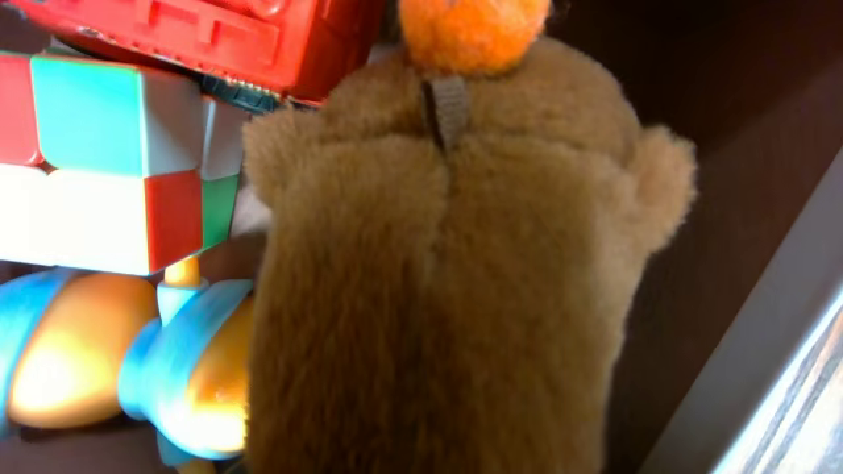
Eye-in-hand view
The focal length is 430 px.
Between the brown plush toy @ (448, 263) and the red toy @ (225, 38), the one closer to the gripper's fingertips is the brown plush toy.
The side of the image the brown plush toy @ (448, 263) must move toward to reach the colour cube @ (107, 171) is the left.
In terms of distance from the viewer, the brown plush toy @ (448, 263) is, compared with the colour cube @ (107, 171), closer.
